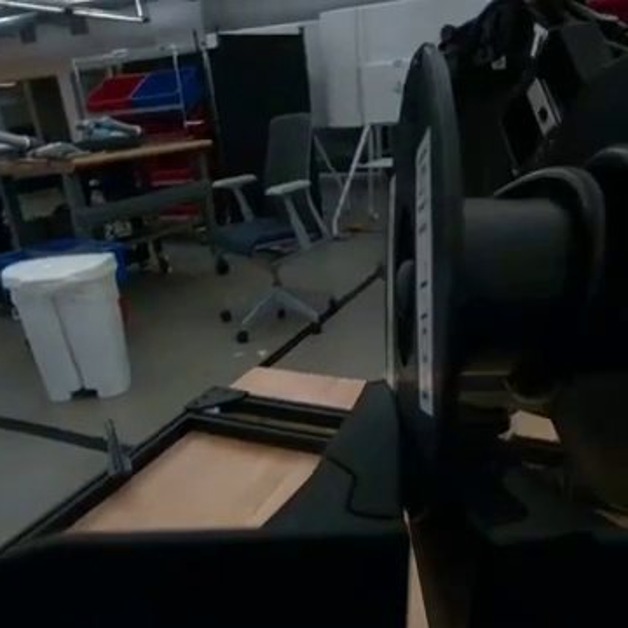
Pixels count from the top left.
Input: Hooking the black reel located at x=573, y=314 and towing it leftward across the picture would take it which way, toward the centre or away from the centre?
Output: Toward the centre
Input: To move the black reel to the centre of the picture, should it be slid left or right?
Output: Left
